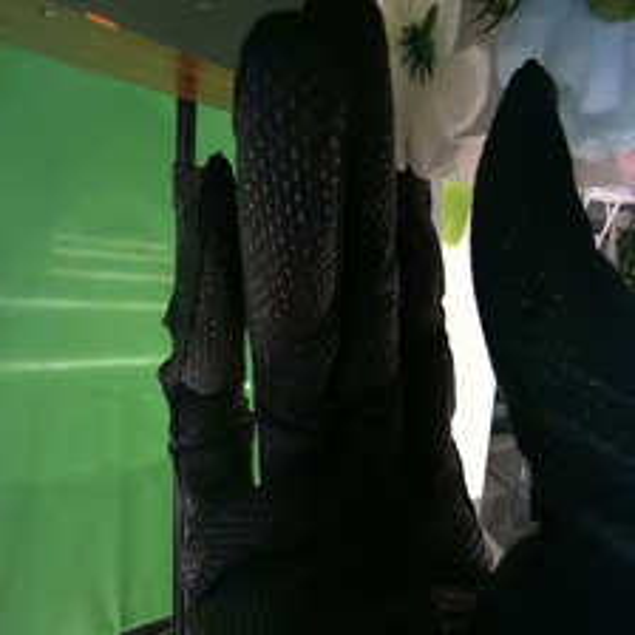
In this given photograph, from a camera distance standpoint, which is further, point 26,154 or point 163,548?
point 163,548

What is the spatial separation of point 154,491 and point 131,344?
34.0cm

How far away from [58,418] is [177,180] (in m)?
1.002

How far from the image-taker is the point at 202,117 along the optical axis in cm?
109.3

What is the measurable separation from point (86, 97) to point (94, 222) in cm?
21.1

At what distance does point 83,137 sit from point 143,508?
755 millimetres

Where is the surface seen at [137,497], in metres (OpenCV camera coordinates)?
(-0.682, 0.382, 1.185)

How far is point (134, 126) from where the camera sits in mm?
1033

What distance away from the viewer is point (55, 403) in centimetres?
102.4

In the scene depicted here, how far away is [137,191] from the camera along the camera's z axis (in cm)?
105.8

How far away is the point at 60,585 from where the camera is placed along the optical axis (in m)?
1.085

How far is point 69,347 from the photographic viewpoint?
3.353 ft

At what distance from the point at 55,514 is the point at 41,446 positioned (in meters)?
0.142

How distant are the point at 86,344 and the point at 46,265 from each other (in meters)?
0.172

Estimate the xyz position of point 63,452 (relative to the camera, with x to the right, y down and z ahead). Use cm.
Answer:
(-85.2, 25.5, 105.3)

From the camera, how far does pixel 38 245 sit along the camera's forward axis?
0.950 m

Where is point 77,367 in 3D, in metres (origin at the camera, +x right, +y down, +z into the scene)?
(-0.795, 0.095, 1.040)

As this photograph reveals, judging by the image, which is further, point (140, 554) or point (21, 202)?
point (140, 554)

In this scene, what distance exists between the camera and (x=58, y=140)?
0.944 meters

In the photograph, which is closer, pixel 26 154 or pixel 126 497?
pixel 26 154

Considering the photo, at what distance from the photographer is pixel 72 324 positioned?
3.336ft
